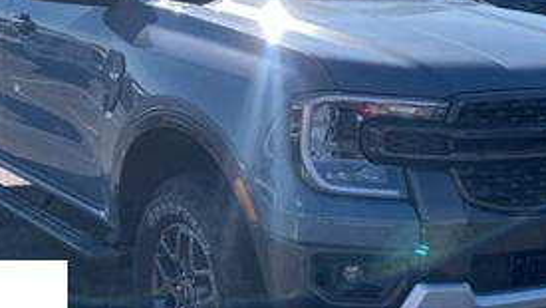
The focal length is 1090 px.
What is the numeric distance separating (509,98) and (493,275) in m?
0.56

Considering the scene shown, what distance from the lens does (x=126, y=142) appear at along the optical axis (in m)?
4.17

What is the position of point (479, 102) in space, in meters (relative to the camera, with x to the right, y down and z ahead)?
(0.64, -0.16, 3.36)

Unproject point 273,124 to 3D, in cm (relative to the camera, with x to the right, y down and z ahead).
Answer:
(0, -9, 341)

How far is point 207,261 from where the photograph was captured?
3.76 m

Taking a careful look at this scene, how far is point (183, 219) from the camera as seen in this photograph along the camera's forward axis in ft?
12.7

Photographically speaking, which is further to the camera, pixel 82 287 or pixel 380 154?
pixel 82 287

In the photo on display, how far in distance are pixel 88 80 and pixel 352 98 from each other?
154cm

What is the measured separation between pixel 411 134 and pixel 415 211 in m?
0.24

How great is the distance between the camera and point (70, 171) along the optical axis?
15.7ft

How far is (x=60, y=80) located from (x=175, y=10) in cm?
84

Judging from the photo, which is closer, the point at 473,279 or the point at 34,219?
the point at 473,279

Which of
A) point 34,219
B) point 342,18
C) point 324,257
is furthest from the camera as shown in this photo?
point 34,219

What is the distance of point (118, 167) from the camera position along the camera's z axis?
4.27m

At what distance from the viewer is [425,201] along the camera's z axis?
328 centimetres

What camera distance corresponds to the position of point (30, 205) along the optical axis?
5.27 meters

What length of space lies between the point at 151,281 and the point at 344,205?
44.7 inches

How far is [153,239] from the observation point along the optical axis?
4.09 meters

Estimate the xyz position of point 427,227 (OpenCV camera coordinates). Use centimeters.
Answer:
(46, 22, 326)

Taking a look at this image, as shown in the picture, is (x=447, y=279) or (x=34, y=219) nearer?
(x=447, y=279)

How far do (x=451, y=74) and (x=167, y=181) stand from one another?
3.87ft

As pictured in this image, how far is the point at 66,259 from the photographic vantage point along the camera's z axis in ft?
19.5

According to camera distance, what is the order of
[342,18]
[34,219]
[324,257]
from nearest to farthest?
[324,257] → [342,18] → [34,219]
